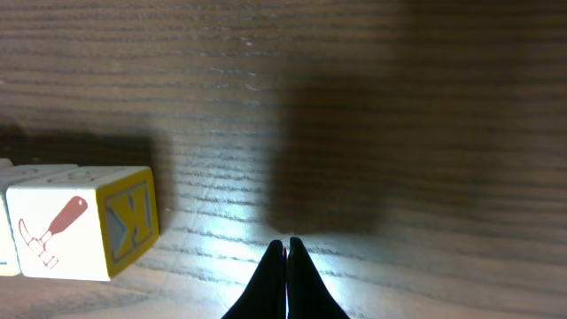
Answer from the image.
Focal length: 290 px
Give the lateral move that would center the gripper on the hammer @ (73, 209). 0.060 metres left.
